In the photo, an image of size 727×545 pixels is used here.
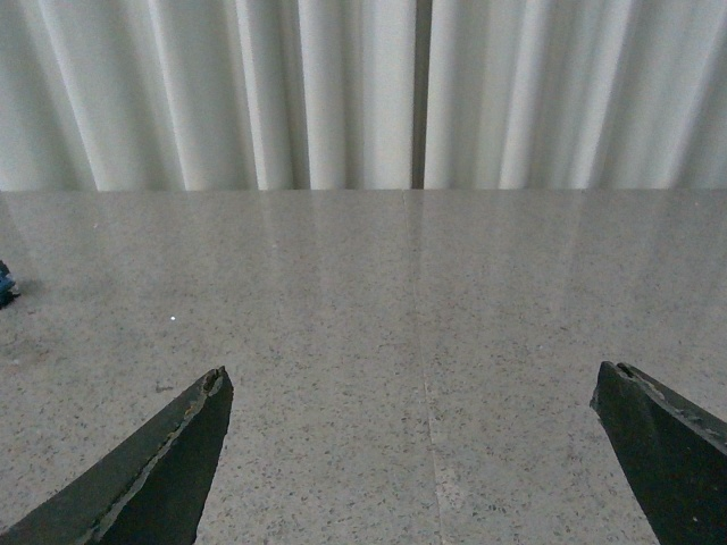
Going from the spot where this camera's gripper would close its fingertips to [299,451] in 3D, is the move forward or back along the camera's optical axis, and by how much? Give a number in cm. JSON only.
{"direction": "forward", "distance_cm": 17.7}

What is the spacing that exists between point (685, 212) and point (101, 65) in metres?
0.838

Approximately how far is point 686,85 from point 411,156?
39.7 centimetres

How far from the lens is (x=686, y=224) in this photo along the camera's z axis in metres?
0.573

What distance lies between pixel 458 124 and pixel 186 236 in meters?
0.419

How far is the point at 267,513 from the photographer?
0.794ft

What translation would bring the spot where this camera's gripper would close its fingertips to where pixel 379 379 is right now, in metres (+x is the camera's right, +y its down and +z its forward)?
(0.004, 0.052, 0.230)

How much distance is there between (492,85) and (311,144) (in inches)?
10.99

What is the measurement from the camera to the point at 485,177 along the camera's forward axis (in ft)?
2.371

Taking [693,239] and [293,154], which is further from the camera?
[293,154]

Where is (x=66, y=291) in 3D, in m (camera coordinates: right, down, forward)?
(-0.293, 0.013, 0.441)

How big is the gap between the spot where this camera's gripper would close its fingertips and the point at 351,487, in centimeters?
18.3

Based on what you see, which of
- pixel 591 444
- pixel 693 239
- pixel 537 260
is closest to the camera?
pixel 591 444

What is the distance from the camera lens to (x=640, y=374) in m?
0.092

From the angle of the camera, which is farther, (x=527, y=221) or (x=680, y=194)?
(x=680, y=194)

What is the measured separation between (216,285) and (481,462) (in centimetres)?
30.0

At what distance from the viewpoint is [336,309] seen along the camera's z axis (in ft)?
1.349

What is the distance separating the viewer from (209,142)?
0.696m

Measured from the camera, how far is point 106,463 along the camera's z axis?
0.069 meters

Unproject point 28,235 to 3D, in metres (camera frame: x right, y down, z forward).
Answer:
(-0.418, -0.053, 0.558)

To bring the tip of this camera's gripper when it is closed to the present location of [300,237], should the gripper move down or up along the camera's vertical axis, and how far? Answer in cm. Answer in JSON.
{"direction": "up", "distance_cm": 7.1}

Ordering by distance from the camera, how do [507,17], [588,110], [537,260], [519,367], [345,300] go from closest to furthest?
[519,367] → [345,300] → [537,260] → [507,17] → [588,110]

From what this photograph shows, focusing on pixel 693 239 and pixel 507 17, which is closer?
pixel 693 239

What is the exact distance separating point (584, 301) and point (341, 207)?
1.109 ft

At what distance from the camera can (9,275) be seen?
423 mm

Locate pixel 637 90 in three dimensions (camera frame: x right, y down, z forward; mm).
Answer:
(402, -276, 658)

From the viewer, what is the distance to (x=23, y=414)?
0.995ft
